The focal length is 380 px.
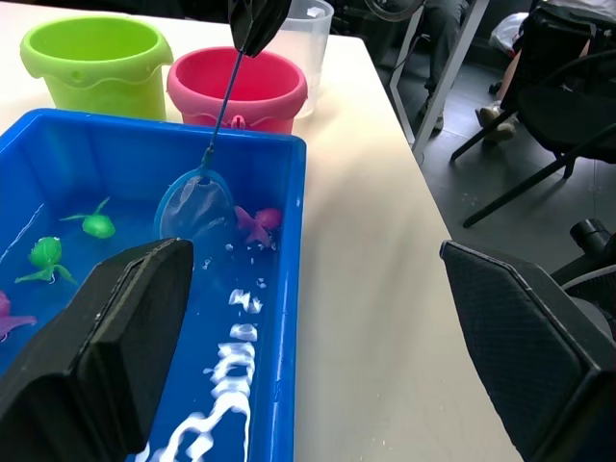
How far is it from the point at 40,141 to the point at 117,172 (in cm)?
4.8

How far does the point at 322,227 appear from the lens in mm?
304

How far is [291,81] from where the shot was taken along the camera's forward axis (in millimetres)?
304

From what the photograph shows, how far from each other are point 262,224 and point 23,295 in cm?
14.6

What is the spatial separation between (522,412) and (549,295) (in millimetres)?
21

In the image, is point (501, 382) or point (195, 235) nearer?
point (501, 382)

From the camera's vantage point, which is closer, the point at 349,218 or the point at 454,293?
the point at 454,293

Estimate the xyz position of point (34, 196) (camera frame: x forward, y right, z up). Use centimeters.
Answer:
(23.8, -17.4, 2.3)

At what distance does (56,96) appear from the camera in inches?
11.65

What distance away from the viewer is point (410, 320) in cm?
24.7

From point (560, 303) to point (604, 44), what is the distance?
1.60 meters

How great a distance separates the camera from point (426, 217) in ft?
1.10

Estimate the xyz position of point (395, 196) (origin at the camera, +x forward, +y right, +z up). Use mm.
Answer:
(352, 82, 33)

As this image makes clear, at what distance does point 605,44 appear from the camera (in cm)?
121.0

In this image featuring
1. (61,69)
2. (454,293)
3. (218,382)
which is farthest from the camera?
(61,69)

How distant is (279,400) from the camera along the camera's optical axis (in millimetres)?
130

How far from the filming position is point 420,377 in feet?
0.71

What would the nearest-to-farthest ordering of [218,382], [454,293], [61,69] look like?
[454,293], [218,382], [61,69]

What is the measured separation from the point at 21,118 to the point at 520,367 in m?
0.29

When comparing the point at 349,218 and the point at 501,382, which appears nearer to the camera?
the point at 501,382

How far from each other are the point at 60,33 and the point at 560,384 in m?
0.42

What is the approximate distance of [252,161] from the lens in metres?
0.25

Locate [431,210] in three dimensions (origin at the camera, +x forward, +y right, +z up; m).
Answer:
(0.344, 0.113, 0.020)
